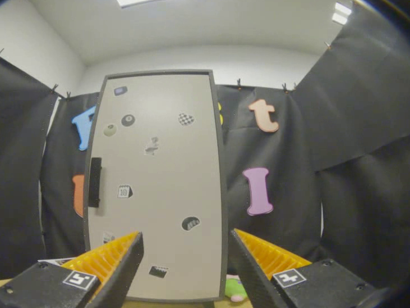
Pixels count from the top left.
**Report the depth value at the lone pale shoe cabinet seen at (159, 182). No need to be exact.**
About 28 centimeters

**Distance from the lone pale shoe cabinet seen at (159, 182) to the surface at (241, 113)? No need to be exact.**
About 80 centimeters

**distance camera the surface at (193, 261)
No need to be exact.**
About 24 centimeters

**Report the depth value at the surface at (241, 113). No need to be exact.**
About 96 centimeters

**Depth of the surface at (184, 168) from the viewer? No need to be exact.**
About 29 centimeters

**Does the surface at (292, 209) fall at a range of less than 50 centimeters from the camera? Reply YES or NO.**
NO

